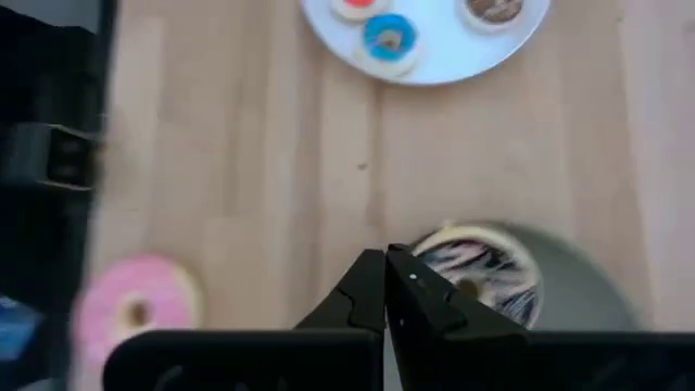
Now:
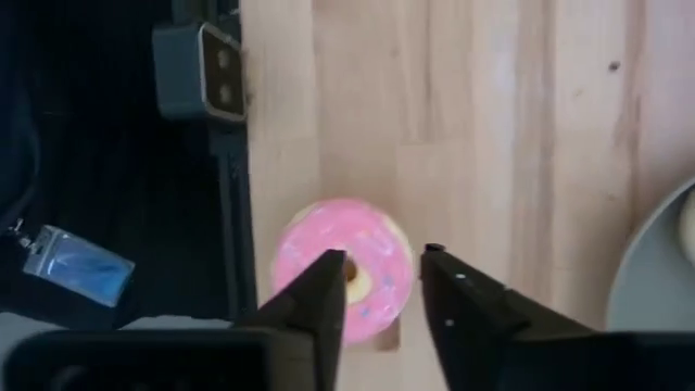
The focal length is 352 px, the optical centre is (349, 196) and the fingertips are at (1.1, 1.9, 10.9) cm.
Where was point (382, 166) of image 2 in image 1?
[192, 233]
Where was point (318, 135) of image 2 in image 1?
[147, 205]
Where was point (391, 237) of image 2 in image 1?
[175, 286]
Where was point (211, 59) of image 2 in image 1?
[56, 146]
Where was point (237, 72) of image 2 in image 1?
[89, 156]
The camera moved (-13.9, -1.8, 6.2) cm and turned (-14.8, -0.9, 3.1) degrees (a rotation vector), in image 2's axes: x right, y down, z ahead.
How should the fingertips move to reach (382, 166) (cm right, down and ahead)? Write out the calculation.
Same point in image 1: (192, 233)
Lens distortion: small
Corrected for the turn = (192, 233) rotated by (14.8, 0.9, -3.1) degrees = (198, 150)
Parallax in x = 198 - 382 = -184 px
Pixels from centre = 198 - 349 = -151 px
Depth = (focal length * move right - pixels from centre * move ahead) / parallax = (352 * (-13.9) - (-151) * 6.2) / (-184) = (-4892.8 - (-936.2)) / (-184) = -3956.6 / (-184) = 21.5 cm
Right of the camera = (x - centre x) * depth / focal length = (382 - 349) * 21.5 / 352 = 2.0 cm
Down from the camera = (y - centre y) * depth / focal length = (166 - 196) * 21.5 / 352 = -1.8 cm
From the fingertips = (right, down, depth) - fingertips = (2.0, -1.8, 21.5) - (1.1, 1.9, 10.9) = (0.9, -3.7, 10.6) cm
Would the fingertips close on that exact spot? no
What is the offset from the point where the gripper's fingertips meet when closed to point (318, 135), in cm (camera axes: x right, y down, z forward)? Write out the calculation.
Same point in image 1: (147, 205)
Lens distortion: small
Corrected for the turn = (147, 205) rotated by (14.8, 0.9, -3.1) degrees = (148, 124)
Parallax in x = 148 - 318 = -170 px
Pixels from centre = 148 - 349 = -201 px
Depth = (focal length * move right - pixels from centre * move ahead) / parallax = (352 * (-13.9) - (-201) * 6.2) / (-170) = (-4892.8 - (-1246.2)) / (-170) = -3646.6 / (-170) = 21.5 cm
Right of the camera = (x - centre x) * depth / focal length = (318 - 349) * 21.5 / 352 = -1.9 cm
Down from the camera = (y - centre y) * depth / focal length = (135 - 196) * 21.5 / 352 = -3.7 cm
From the fingertips = (right, down, depth) - fingertips = (-1.9, -3.7, 21.5) - (1.1, 1.9, 10.9) = (-3.0, -5.6, 10.6) cm
Would the fingertips close on that exact spot? no
